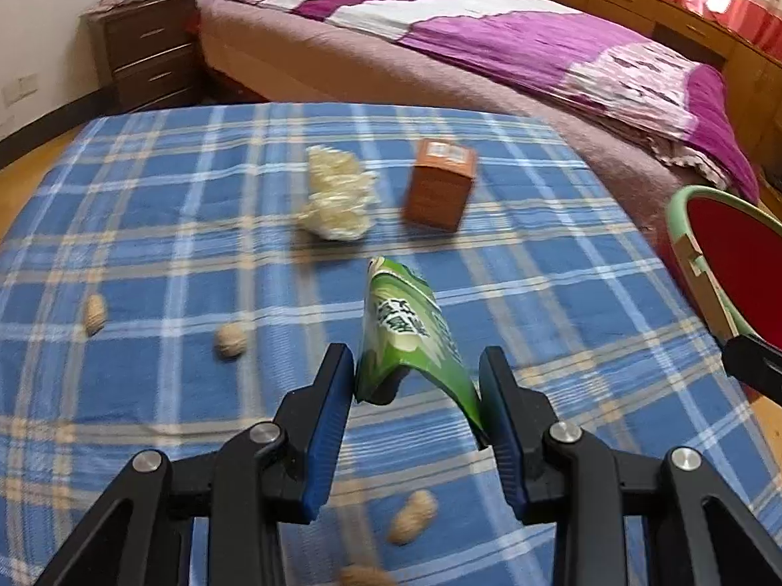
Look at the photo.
est. length of the orange box at pixel (445,169): 6.3 centimetres
width across the orange box at pixel (445,169): 4.2 centimetres
nearest to cam (the green snack wrapper at pixel (405,328)|the orange box at pixel (445,169)): the green snack wrapper
